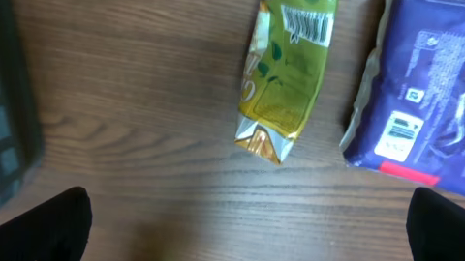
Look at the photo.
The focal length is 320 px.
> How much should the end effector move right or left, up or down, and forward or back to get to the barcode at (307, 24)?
right: 3.9 cm, up: 2.7 cm, forward: 11.6 cm
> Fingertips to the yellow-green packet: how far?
13.6 cm
